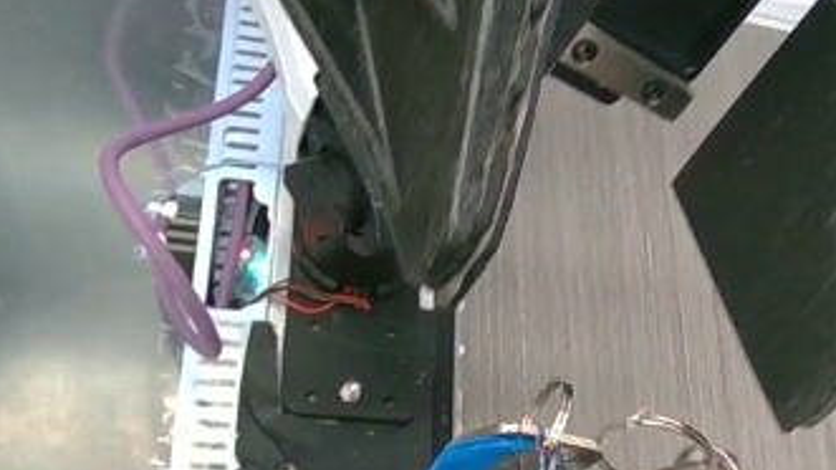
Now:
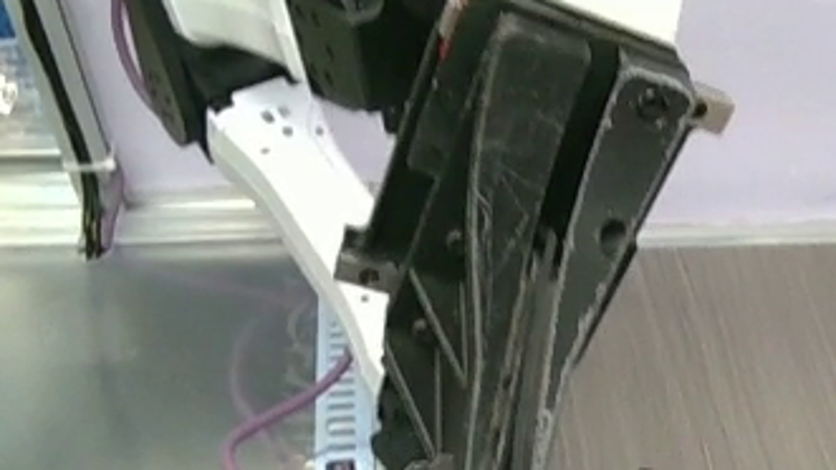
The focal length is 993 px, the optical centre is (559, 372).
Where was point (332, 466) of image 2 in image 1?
[225, 184]
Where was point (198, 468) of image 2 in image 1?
[59, 156]
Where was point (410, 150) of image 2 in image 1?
moved
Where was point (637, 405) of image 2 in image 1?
[583, 180]
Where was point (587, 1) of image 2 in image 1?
out of view
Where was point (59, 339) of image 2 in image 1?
out of view
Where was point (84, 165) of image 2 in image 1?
out of view
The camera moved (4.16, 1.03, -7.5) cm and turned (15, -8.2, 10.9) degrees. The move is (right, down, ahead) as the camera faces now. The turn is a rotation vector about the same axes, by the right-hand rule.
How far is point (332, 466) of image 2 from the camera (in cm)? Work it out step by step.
Same point in image 1: (225, 184)
Lens distortion: small
Corrected for the turn = (225, 184) rotated by (-15, 8.2, -10.9) degrees = (375, 498)
Disparity in x = 375 - 332 = 43 px
Pixels from centre = 375 - 559 = -184 px
Depth = (focal length * move right - pixels from centre * move ahead) / disparity = (993 * 4.16 - (-184) * (-7.5)) / 43 = (4130.88 - 1380) / 43 = 2750.88 / 43 = 64.0 cm
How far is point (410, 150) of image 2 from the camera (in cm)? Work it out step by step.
Same point in image 1: it moved, so can't triangulate
Estimated depth ~ 25.6 cm
